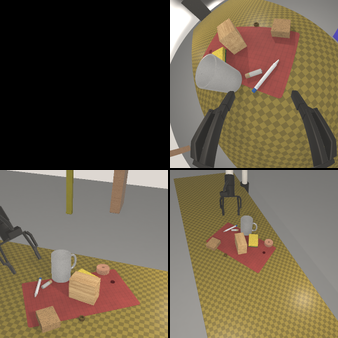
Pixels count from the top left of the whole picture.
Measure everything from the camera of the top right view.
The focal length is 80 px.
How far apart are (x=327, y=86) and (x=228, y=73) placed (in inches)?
10.66

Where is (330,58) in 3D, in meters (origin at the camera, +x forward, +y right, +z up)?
(0.168, 0.244, 0.084)

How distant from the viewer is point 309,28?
0.207m

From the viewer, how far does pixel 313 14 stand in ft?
2.662

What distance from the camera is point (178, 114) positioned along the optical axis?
157.6 cm

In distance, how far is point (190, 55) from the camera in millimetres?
1733

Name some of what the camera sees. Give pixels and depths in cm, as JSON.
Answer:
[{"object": "block", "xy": [230, 36], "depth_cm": 20.6}, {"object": "box", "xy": [281, 28], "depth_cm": 21.0}, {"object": "nut", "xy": [255, 24], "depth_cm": 28.6}, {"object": "pen", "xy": [265, 76], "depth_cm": 21.9}, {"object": "battery", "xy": [253, 73], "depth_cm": 22.9}, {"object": "mug", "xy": [220, 76], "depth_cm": 16.4}]

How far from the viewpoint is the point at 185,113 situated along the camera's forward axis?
140.8 centimetres

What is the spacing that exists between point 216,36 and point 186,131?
2327 millimetres

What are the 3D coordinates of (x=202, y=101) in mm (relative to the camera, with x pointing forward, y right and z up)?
(305, -225, -74)

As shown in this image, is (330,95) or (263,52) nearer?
(330,95)

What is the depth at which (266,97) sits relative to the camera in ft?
0.719

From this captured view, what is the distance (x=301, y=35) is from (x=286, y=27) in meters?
0.061

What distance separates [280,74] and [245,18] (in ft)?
1.129

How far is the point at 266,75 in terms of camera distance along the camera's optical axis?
0.719 feet

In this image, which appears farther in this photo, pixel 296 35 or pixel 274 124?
pixel 296 35

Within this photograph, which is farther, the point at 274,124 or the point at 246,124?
the point at 246,124

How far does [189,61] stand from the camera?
66.70 inches
